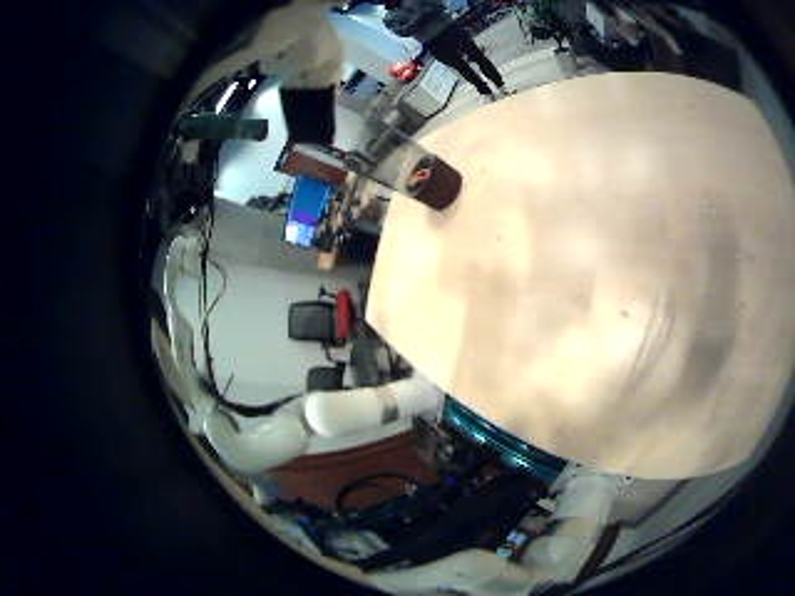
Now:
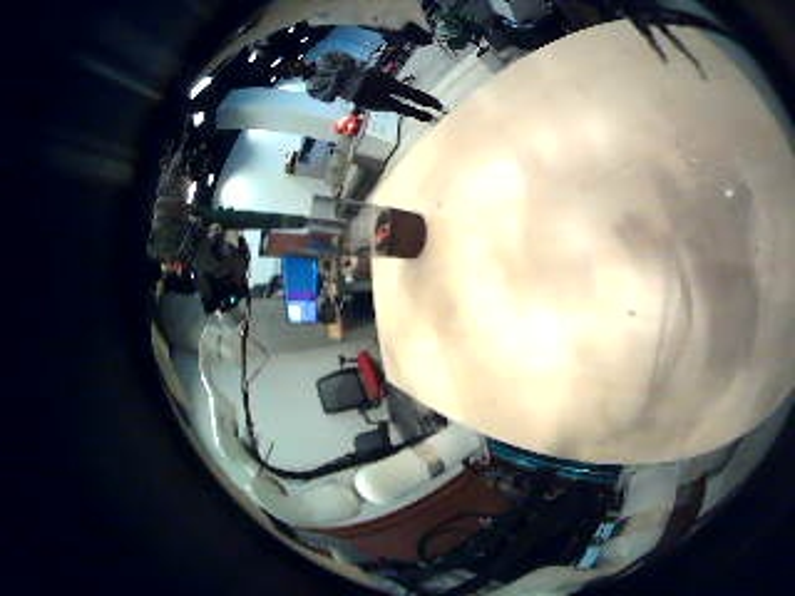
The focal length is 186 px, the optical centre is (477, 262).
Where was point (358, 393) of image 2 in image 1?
[327, 329]
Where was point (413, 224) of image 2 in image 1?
[449, 180]
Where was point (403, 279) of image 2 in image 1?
[423, 226]
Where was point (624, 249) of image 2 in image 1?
[632, 262]
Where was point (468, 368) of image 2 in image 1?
[454, 326]
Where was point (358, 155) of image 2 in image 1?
[404, 103]
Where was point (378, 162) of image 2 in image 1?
[420, 116]
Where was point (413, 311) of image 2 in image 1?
[418, 260]
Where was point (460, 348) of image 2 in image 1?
[453, 305]
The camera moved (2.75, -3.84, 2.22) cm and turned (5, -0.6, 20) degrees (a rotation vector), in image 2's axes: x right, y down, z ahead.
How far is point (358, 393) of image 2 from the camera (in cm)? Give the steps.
Match in image 1: (327, 329)
Lens distortion: too large to triangulate
Estimated depth ≈ 146.5 cm
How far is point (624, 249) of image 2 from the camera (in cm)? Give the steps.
Match in image 1: (632, 262)
Lens distortion: too large to triangulate
Estimated depth ≈ 17.9 cm
